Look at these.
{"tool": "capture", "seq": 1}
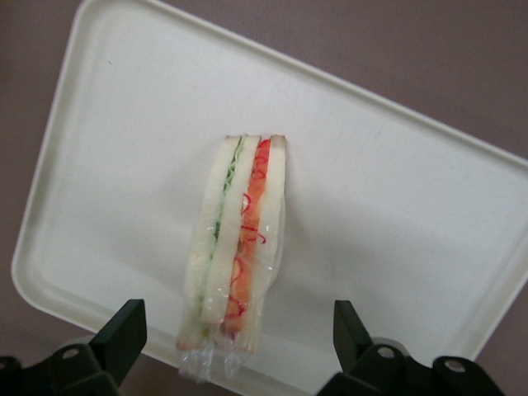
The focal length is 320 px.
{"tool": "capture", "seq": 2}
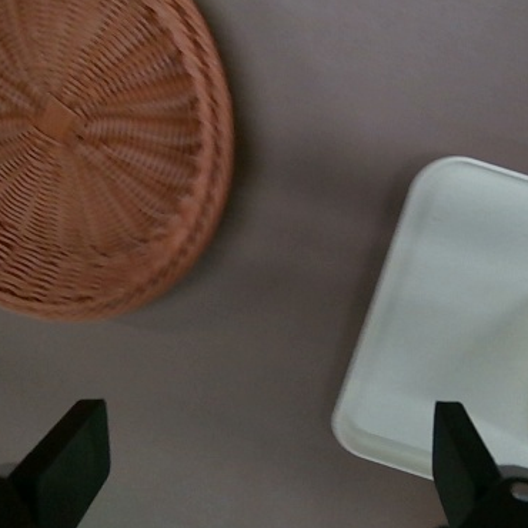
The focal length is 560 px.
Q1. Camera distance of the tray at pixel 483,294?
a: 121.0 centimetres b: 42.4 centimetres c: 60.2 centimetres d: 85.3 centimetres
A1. b

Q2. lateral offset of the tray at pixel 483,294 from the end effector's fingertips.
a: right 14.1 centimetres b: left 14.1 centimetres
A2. a

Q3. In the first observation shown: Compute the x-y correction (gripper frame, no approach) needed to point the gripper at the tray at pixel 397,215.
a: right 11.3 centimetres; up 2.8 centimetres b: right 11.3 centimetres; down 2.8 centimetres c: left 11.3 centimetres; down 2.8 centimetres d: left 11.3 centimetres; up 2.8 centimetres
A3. a

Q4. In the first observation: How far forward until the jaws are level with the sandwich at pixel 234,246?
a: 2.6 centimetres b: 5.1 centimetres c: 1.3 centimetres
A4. a

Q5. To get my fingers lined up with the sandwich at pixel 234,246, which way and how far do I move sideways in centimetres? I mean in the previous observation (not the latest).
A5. left 0.6 centimetres

